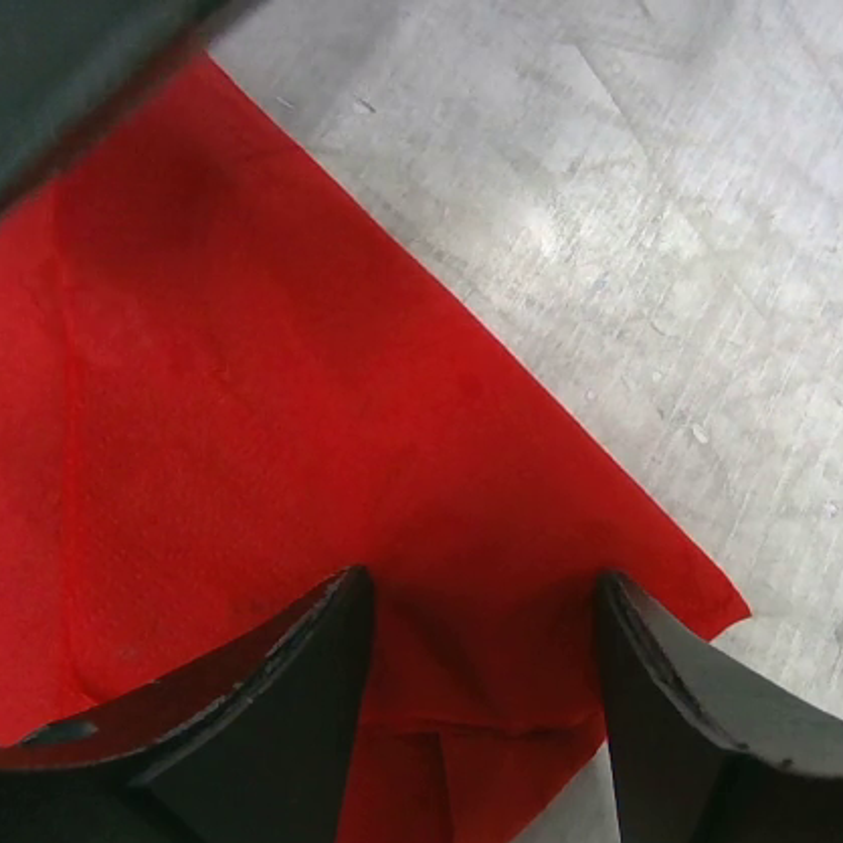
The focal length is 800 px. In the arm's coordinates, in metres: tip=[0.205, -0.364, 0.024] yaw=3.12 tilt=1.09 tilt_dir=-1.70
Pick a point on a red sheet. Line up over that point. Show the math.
Red sheet: at (184, 395)
Spot straight below the gripper: (481, 587)
Offset right in the picture ≈ -0.058 m
Offset up in the picture ≈ 0.036 m
Picture right, in the arm's axes = (cos(yaw), sin(yaw)) = (cos(3.12), sin(3.12)) = (-1.000, 0.022)
Picture up, in the arm's axes = (-sin(yaw), cos(yaw)) = (-0.022, -1.000)
Move = offset right × picture right + offset up × picture up = -0.058 × (-1.000, 0.022) + 0.036 × (-0.022, -1.000) = (0.057, -0.037) m
Target = tip + move = (0.205, -0.364) + (0.057, -0.037) = (0.262, -0.401) m
Distance to move = √(0.057² + (-0.037)²) = 0.068 m
Lined up before the move (within 0.02 m)? 0.068 ≥ 0.02, so no
